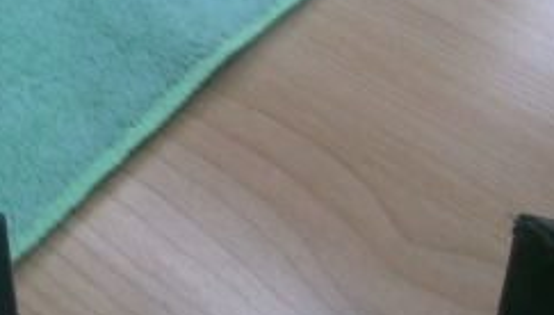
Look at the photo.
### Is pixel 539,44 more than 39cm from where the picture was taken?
No

